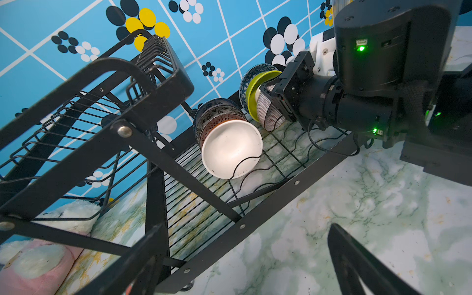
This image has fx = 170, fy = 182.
<question>How should I move, left or right, to get my gripper in line with the ribbed bowl at (x=268, y=114)?</question>
<answer>Right</answer>
<question>How far does the TCP still need to travel forward to reach the level of the ribbed bowl at (x=268, y=114) (meters)?</question>
<answer>0.239 metres</answer>
<question>What's the depth of the white bowl at (x=230, y=150) in this frame (meters)?</question>
<answer>0.355 metres</answer>
<question>For alignment with the dish rack at (x=268, y=202), what lateral step should the arm take (meters)?</question>
<answer>0.034 metres to the right</answer>
<question>Which way must you shift to be aligned with the white bowl at (x=230, y=150): left or right?</question>
<answer>Left</answer>
<question>how far forward along the approach axis is the dish rack at (x=268, y=202) relative to the finger tips
Report lengths in meters.</question>
<answer>0.105 metres</answer>
